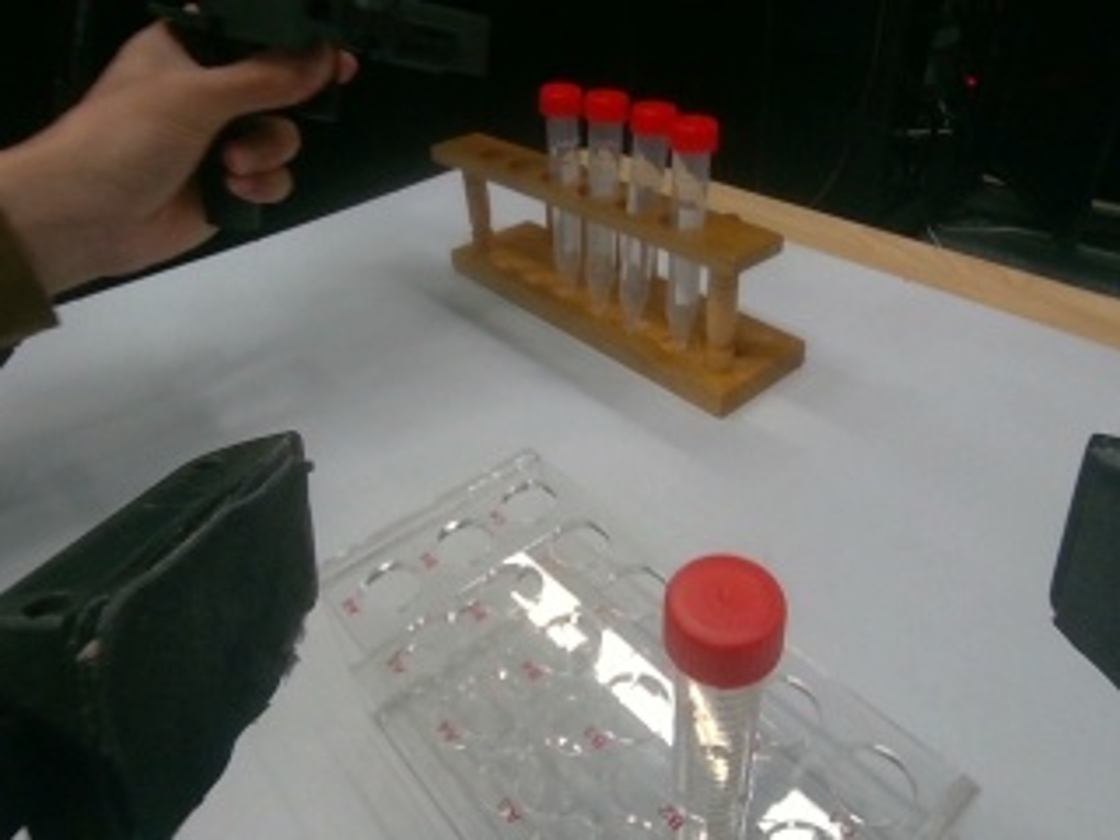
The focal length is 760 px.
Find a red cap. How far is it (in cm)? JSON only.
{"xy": [726, 600], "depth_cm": 12.9}
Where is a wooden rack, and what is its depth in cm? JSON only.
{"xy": [743, 355], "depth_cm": 39.2}
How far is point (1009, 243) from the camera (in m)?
1.854
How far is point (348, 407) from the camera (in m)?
0.399
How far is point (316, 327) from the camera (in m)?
0.467
